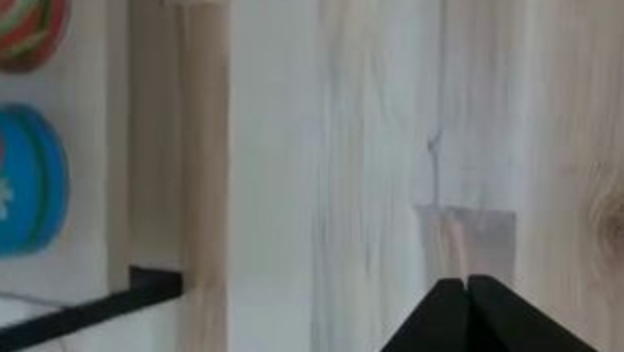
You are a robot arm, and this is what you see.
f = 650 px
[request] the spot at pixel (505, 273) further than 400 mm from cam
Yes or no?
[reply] No.
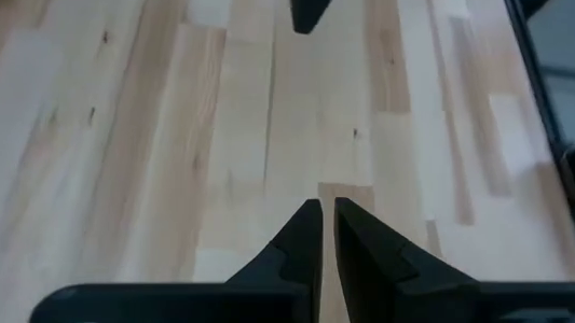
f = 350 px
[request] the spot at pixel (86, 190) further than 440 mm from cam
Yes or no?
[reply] No.
